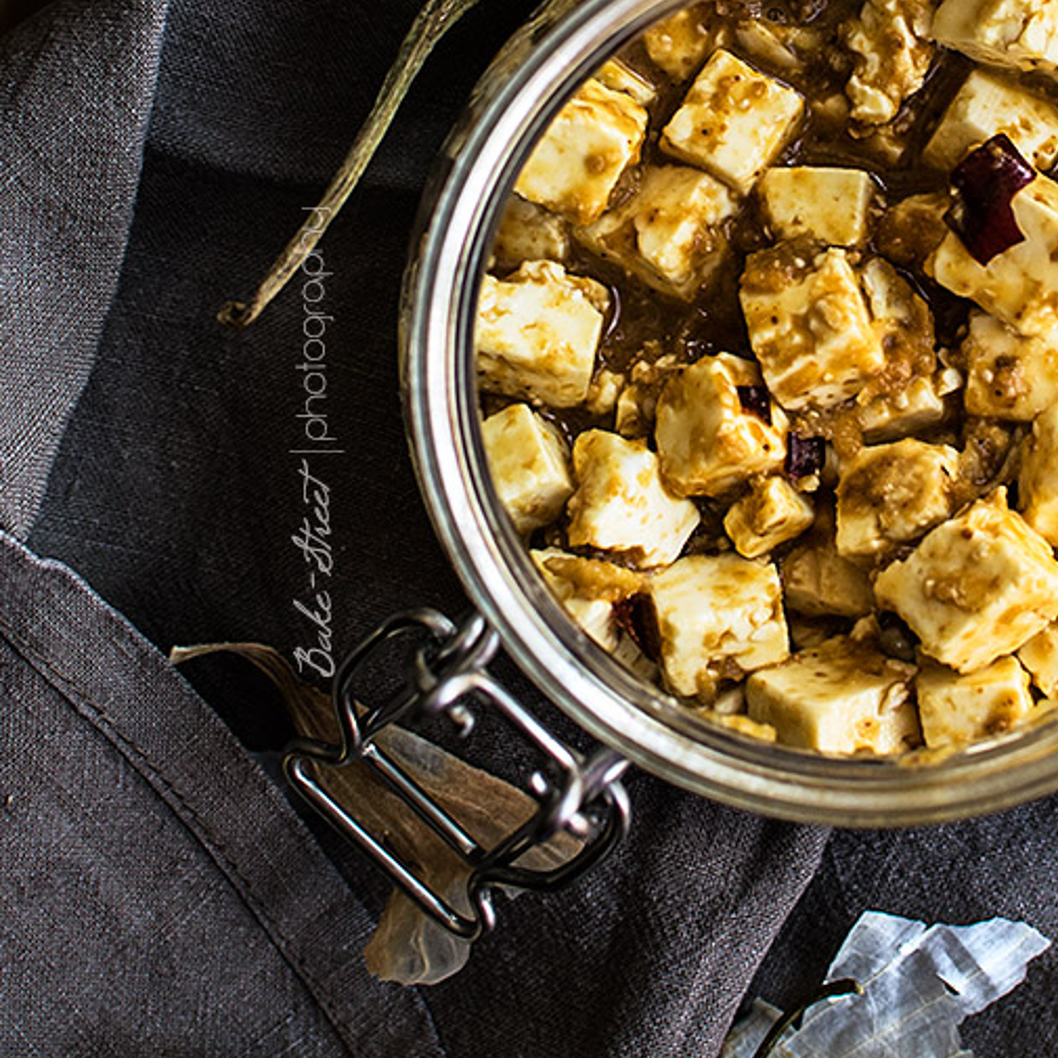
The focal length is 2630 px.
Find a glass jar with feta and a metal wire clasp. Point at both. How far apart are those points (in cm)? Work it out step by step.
Glass jar with feta: at (880, 350), depth ≈ 28.5 cm
Metal wire clasp: at (451, 700), depth ≈ 26.0 cm
Offset in the image plane ≈ 5.6 cm
Depth offset = 28.5 - 26.0 = 2.5 cm
Straight-line distance = √(offset in the image plane² + depth offset²) = √(5.6² + 2.5²) = 6.1 cm
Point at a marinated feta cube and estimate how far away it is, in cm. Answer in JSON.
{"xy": [975, 587], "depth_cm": 27.4}
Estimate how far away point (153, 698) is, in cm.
30.9
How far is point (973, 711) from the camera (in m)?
0.279
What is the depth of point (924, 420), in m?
0.290
